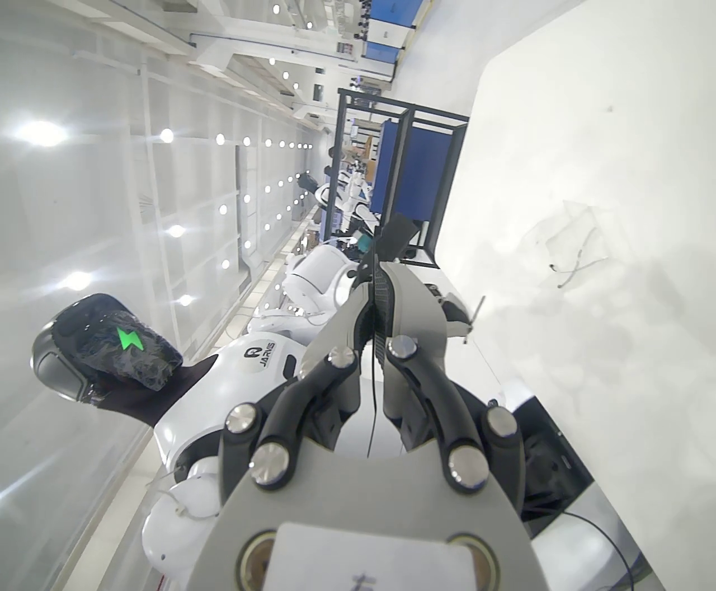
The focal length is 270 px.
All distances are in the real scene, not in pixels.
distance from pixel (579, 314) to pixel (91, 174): 13.2 feet
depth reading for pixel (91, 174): 8.5 feet
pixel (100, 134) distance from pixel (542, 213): 13.3 feet
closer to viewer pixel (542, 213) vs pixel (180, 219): pixel (542, 213)
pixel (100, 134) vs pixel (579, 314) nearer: pixel (579, 314)
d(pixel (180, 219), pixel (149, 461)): 11.2 feet
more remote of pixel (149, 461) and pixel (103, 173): pixel (149, 461)
